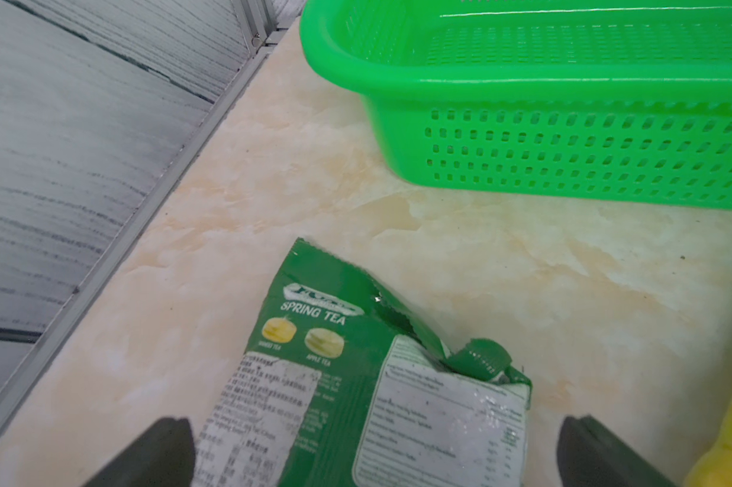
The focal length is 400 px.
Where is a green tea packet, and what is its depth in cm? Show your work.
Location: (335, 380)
Opposite edges: (224, 385), (526, 417)
Apparent span = sqrt((526 - 224)^2 + (417 - 385)^2) = 304 px
Actual span: about 11.6 cm
Depth = focal length * actual span / apparent span = 400 * 11.6 / 304 = 15.3 cm
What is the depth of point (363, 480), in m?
0.133
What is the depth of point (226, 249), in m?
0.232
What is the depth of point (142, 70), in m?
0.328
